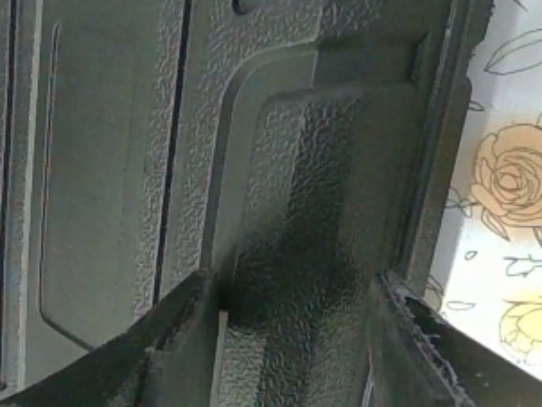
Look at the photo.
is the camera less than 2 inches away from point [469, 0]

No

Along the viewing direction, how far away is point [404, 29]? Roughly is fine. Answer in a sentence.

The z-distance from the camera to point [404, 29] is 5 inches.

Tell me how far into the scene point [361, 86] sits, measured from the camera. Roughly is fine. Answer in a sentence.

The camera is separated from point [361, 86] by 5 inches.

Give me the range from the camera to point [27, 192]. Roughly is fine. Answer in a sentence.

From the lens, point [27, 192] is about 7 inches away.

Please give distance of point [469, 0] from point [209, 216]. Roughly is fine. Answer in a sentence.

distance from point [469, 0] to point [209, 216] is roughly 3 inches

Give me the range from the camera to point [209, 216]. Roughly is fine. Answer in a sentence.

The estimated depth of point [209, 216] from the camera is 6 inches.

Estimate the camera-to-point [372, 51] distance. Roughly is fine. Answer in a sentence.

Looking through the camera, point [372, 51] is about 5 inches away.

